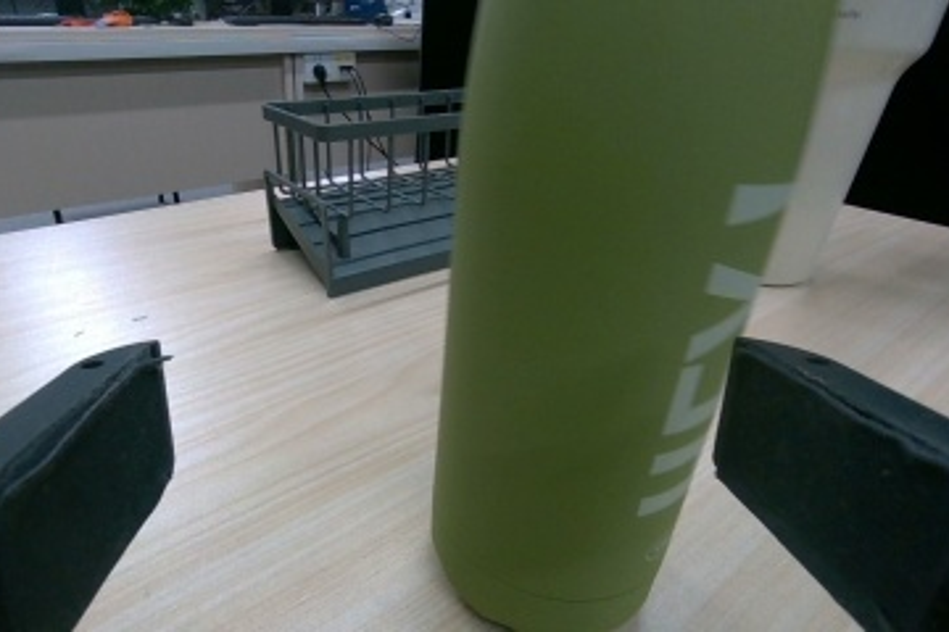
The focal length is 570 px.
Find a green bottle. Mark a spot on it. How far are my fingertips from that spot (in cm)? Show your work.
Where the fingertips would meet: pixel (446, 354), depth ≈ 11.4 cm
Green bottle: pixel (636, 111), depth ≈ 9.3 cm
Ahead = object depth − fingertip depth = 9.3 − 11.4 = -2.1 cm
Right of the fingertips ≈ 2.9 cm
Down from the fingertips ≈ -4.1 cm
Straight-line distance = √(ahead² + right² + down²) = √((-2.1)² + 2.9² + (-4.1)²) = 5.4 cm
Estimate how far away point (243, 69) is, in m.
1.576
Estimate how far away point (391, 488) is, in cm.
21.5
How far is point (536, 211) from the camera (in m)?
0.106
